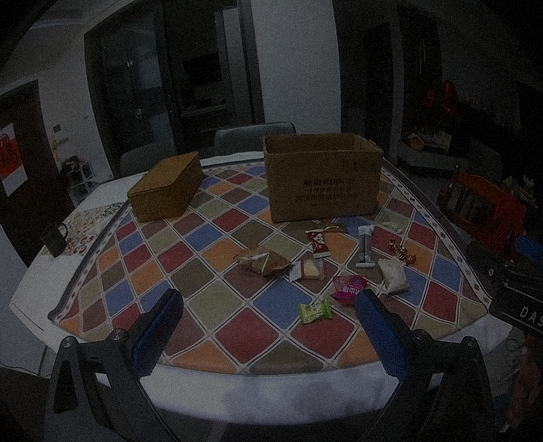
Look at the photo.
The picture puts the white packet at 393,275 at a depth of 272 millimetres.
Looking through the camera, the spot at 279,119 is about 1409 millimetres away.
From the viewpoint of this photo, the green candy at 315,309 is 266 millimetres away.
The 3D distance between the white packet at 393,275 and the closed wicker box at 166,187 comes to 500 millimetres.
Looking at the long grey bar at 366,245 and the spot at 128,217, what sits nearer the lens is the long grey bar at 366,245.
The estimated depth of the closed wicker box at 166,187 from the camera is 452 millimetres.
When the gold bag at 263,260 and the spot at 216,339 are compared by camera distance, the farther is the gold bag at 263,260.
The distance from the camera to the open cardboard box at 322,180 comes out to 375 millimetres.
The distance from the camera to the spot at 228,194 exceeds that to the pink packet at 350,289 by 307 millimetres.
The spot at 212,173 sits 704 millimetres from the camera.
